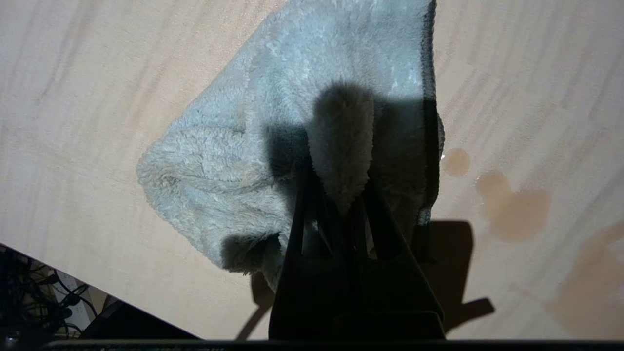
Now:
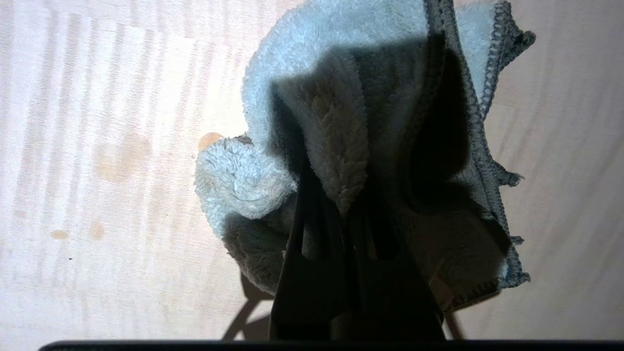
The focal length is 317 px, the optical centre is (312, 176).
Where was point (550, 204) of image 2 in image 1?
out of view
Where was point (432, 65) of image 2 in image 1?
moved
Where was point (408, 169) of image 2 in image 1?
moved
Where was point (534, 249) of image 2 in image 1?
out of view
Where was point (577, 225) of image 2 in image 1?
out of view
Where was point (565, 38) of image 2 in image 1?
out of view
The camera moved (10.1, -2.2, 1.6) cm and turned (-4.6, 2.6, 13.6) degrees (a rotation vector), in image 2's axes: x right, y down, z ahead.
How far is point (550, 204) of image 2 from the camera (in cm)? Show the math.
Match in image 1: out of view, so can't triangulate
Depth ≈ 16.2 cm
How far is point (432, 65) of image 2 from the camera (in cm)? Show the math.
Match in image 1: it moved, so can't triangulate
Depth ≈ 11.8 cm
